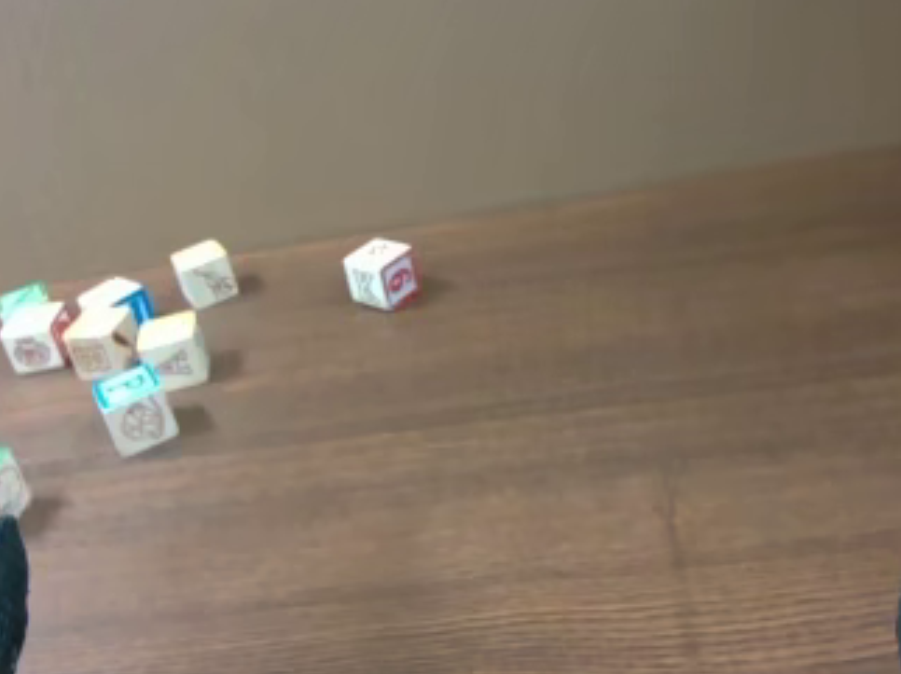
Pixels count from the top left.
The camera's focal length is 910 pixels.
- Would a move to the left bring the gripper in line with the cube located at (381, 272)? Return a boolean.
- true
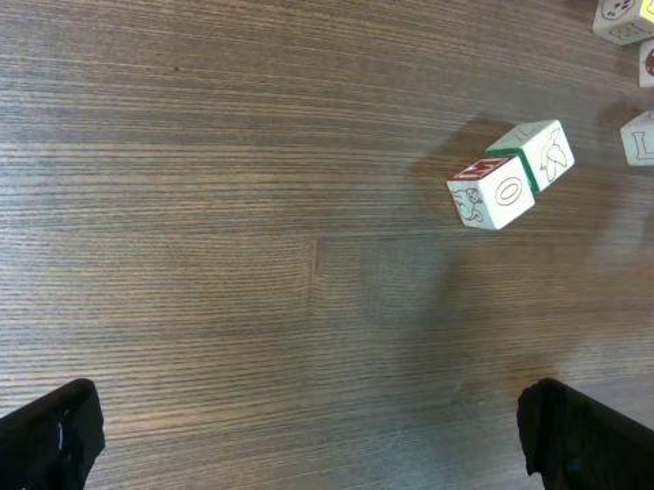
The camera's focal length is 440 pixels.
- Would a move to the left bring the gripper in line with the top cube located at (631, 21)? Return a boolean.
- false
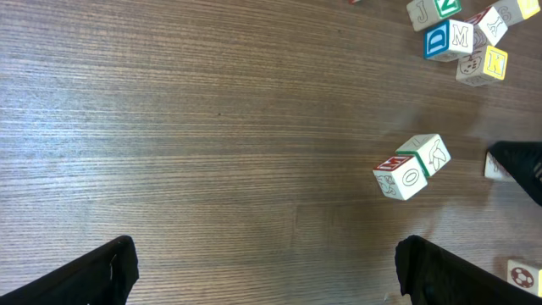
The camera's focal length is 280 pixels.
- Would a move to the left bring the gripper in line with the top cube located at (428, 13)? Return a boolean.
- false
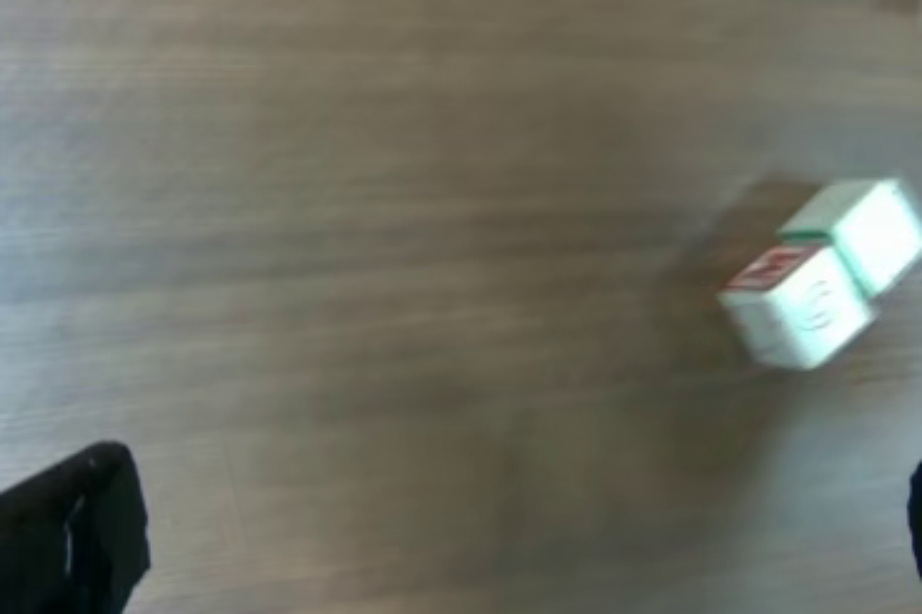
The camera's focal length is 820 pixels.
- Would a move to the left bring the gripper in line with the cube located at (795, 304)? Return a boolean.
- false
